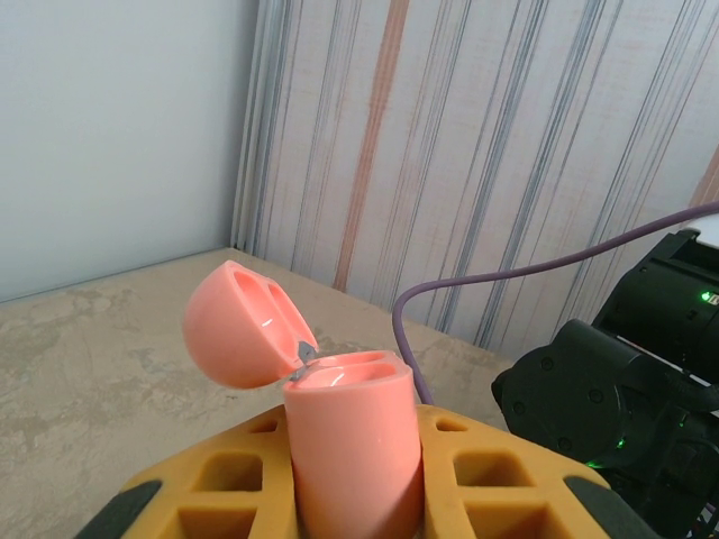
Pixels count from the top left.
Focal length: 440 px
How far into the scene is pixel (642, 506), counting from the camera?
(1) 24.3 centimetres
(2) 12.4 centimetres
(1) 24.3 centimetres

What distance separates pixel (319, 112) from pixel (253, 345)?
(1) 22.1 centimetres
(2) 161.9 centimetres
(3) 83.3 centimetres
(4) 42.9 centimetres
(3) 83.3 centimetres

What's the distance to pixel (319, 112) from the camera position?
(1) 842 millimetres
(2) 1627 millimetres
(1) 842 millimetres

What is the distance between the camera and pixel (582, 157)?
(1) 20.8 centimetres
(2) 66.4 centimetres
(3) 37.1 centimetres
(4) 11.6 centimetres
(2) 66.4 centimetres

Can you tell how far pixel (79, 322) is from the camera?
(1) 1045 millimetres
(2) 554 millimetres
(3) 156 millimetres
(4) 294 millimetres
(2) 554 millimetres

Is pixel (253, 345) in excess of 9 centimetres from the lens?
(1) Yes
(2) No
(2) No

